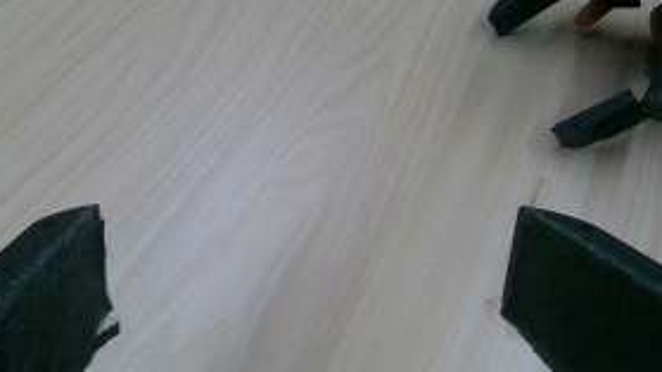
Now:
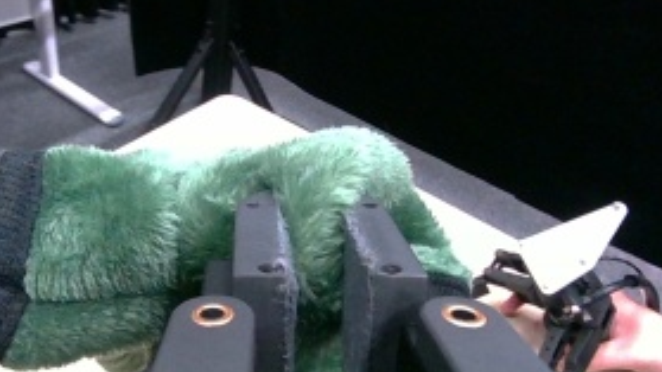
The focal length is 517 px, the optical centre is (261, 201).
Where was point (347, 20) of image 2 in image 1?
out of view
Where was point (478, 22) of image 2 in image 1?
out of view
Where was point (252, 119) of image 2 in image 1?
out of view
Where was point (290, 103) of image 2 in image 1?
out of view
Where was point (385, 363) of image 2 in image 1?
on the gripper
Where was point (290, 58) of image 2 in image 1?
out of view
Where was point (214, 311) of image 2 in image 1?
on the gripper
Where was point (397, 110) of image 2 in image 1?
out of view
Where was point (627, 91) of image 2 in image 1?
out of view
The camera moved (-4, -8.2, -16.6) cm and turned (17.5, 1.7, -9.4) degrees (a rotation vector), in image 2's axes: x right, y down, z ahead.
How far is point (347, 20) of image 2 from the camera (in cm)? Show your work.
Match in image 1: out of view, so can't triangulate
Estimated depth ≈ 120.8 cm
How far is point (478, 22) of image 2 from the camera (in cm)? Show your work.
Match in image 1: out of view, so can't triangulate
Estimated depth ≈ 98.2 cm
